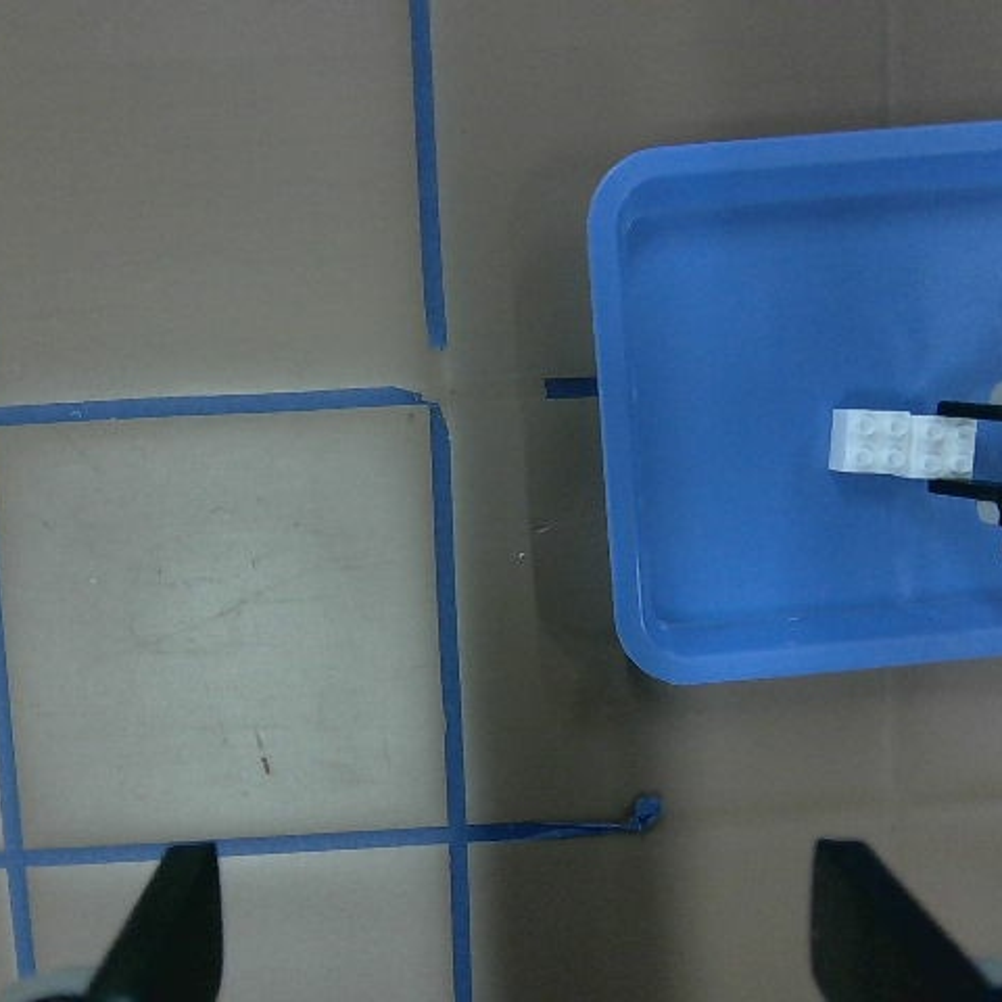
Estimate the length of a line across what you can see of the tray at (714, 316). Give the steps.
True size ≈ 26.7 cm
Edges: (818, 136), (861, 669)
Size in pixels = √((861 − 818)² + (669 − 136)²) = 535 px
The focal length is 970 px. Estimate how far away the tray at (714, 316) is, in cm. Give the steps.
Depth = focal length × true size / size in pixels = 970 × 26.7 / 535 = 48.4 cm
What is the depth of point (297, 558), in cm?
51.2
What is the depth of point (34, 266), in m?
0.49
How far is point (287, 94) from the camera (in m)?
0.49
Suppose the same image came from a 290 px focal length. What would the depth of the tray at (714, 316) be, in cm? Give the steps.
Depth = focal length × true size / size in pixels = 290 × 26.7 / 535 = 14.5 cm
